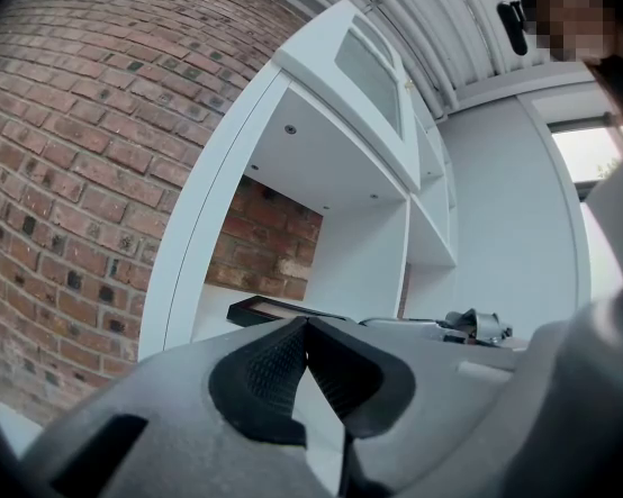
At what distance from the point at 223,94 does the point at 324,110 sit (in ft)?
1.374

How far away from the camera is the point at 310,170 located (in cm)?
25.9

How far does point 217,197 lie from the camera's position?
9.5 centimetres

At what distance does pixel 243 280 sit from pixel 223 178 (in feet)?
1.143

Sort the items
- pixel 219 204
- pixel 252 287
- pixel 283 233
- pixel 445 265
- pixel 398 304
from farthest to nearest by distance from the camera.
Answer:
pixel 445 265 → pixel 283 233 → pixel 252 287 → pixel 398 304 → pixel 219 204

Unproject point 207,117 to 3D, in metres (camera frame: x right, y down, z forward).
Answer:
(-0.264, -0.332, 0.316)

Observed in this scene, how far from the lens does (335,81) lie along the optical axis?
137mm

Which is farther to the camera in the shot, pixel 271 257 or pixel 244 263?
pixel 271 257

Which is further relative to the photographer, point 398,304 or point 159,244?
point 159,244

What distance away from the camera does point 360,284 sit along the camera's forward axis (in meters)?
0.304

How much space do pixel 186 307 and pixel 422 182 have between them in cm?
84.8

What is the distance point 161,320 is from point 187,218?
0.063 m

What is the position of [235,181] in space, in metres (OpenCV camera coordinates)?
(-0.050, -0.044, 0.101)

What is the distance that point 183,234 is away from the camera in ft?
0.275

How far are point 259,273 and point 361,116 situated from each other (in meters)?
0.395

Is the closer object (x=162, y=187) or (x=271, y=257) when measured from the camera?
(x=162, y=187)

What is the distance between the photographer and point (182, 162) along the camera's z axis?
0.297 metres

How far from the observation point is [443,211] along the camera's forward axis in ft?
1.804

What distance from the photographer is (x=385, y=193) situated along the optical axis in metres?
0.271

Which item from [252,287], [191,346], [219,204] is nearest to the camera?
[191,346]

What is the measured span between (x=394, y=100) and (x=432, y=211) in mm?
469

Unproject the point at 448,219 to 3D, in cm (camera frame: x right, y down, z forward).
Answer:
(51.7, -10.2, 54.0)

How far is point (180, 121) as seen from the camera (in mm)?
278
